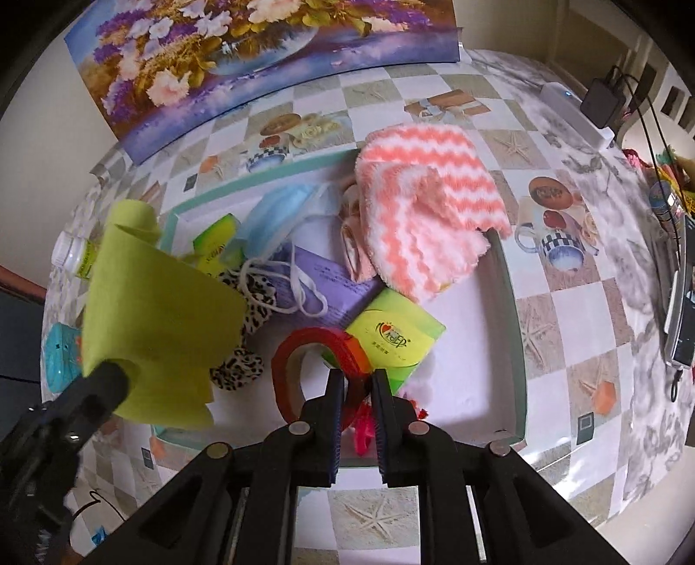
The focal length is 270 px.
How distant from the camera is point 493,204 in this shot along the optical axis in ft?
0.515

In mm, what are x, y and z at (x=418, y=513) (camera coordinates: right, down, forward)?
(50, 156, 152)

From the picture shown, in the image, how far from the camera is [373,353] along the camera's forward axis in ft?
0.485

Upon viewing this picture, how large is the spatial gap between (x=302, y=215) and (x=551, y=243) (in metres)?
0.207

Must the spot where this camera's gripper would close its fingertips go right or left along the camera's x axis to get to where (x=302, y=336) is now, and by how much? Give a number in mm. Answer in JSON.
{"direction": "left", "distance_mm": 25}

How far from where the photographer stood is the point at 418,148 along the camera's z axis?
0.143m

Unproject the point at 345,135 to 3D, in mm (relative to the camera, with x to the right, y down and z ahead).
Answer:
(-7, -179, 239)

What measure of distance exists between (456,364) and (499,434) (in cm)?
6.2

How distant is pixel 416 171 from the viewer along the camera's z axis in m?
0.114

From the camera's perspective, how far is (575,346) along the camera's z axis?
15.7 centimetres

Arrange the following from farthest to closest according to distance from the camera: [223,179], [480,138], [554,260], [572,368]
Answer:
[223,179], [480,138], [554,260], [572,368]

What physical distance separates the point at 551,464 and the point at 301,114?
43.9 cm

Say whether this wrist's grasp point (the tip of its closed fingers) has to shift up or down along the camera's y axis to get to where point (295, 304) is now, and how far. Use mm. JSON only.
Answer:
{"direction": "up", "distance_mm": 38}

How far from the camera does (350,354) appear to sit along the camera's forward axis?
0.393 ft

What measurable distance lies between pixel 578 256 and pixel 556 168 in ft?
0.338

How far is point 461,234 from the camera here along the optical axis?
15.9 centimetres

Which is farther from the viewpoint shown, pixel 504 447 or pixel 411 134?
pixel 411 134

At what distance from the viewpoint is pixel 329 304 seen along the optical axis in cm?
17.8

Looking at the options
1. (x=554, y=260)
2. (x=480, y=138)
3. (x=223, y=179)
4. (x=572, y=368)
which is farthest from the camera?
(x=223, y=179)

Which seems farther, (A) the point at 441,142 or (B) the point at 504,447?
(A) the point at 441,142

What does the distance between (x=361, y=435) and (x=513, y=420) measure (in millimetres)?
104

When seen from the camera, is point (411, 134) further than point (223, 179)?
No

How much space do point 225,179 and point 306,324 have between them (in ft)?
0.688

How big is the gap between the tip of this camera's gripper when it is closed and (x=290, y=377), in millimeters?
34

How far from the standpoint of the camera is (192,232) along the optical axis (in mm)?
244

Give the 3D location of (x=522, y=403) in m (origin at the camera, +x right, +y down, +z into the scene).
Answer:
(0.107, 0.061, 0.135)

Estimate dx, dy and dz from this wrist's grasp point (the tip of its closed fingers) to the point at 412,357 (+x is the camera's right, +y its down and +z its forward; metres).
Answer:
(0.033, -0.008, 0.017)
